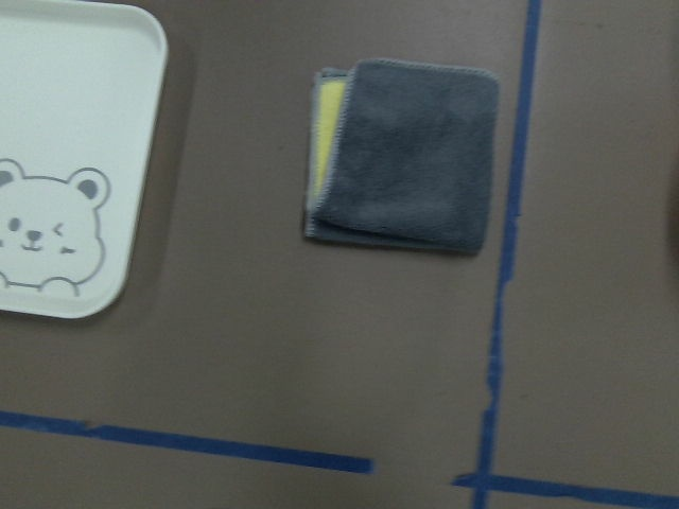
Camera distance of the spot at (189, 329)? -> 33.2 centimeters
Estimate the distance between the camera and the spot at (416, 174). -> 32.8 centimeters
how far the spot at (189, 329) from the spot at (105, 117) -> 16.4 centimeters
